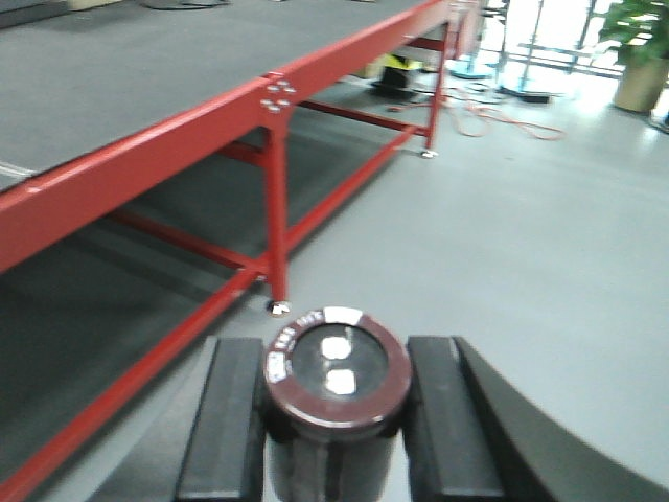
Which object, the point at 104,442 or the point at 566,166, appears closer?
the point at 104,442

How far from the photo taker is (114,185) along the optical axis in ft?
2.660

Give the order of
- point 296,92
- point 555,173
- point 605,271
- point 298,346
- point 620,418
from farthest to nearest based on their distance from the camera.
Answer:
point 555,173 → point 605,271 → point 620,418 → point 296,92 → point 298,346

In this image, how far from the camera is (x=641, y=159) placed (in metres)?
2.753

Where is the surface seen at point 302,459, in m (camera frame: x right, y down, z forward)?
(-0.006, 0.046, 0.106)

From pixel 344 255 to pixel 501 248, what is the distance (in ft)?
2.035

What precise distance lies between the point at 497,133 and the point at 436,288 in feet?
4.954

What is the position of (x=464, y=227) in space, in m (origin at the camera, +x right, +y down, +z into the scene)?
(0.541, -0.030, 2.133)

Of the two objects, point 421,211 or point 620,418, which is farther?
point 421,211

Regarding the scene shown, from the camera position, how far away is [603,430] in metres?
1.349

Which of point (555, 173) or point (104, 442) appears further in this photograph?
point (555, 173)

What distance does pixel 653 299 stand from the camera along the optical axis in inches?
70.98

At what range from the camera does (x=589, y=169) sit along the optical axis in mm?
2625

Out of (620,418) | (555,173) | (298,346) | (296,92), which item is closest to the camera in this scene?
(298,346)

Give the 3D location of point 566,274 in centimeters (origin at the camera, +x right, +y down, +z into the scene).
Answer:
(84.9, 14.6, 189.8)

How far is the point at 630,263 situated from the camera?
1979 millimetres

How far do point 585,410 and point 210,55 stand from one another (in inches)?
51.80

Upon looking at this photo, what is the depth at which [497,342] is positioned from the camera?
1594 millimetres

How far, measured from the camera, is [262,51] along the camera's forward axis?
4.180ft

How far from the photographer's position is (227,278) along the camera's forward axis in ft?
5.847

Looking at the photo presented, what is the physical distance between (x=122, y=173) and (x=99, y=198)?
0.052 meters

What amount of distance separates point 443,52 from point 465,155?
529mm

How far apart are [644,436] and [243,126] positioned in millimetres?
1266
